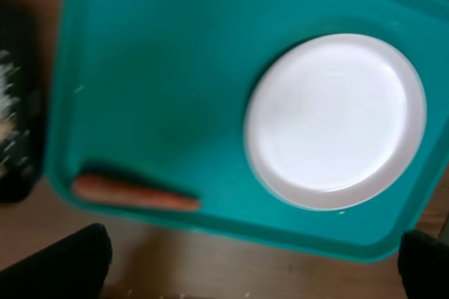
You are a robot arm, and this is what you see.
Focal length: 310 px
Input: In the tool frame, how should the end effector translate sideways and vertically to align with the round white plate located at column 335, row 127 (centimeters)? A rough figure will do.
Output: Right: 8 centimeters, down: 7 centimeters.
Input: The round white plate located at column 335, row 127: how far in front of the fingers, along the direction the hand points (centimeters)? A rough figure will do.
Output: 22 centimeters.
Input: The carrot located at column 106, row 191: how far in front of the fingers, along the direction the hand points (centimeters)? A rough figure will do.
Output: 17 centimeters.
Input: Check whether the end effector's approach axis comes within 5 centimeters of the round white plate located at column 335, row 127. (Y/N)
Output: N.
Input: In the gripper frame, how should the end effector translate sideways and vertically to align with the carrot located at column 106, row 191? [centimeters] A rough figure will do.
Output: Left: 15 centimeters, down: 11 centimeters.
